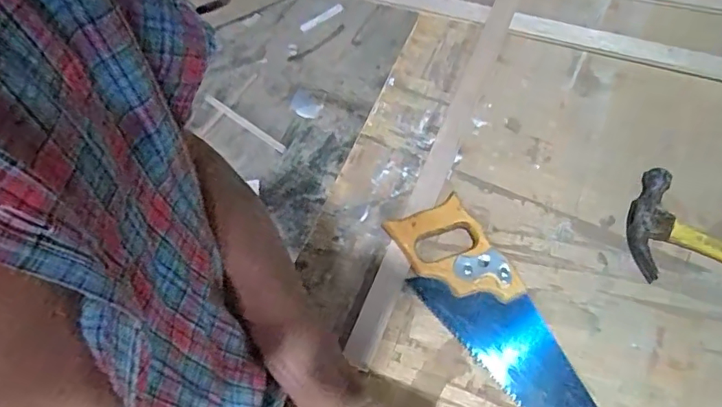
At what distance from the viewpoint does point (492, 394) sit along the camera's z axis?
0.535 meters

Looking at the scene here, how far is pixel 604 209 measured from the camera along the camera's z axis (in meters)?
0.596

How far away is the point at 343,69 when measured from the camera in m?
1.795

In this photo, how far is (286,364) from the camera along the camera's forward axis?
410mm

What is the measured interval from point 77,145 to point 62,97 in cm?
2.0

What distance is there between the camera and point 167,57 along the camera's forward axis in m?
0.314

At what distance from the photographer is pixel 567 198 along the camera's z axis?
60.9 cm

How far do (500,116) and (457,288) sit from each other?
0.236m

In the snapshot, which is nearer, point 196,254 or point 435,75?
point 196,254

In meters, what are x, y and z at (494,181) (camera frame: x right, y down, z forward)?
(0.165, -0.027, 0.634)

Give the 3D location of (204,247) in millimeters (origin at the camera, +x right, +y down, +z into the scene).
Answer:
(-94, 27, 357)

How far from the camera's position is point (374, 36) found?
1.725 metres

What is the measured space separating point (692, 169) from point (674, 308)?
0.584 feet

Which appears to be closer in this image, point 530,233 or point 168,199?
point 168,199

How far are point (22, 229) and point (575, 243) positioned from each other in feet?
1.737

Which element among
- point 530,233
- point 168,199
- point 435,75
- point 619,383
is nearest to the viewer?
point 168,199

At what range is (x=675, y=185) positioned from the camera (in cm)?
58.9

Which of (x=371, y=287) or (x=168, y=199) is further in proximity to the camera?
(x=371, y=287)

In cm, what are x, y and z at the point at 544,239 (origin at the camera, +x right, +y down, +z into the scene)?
(21.3, 4.1, 58.8)

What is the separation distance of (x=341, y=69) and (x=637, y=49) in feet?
4.060

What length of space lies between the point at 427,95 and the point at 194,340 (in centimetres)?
44.9

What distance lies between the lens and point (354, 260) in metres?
0.612

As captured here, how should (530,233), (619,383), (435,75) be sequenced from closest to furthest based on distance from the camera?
(619,383) < (530,233) < (435,75)
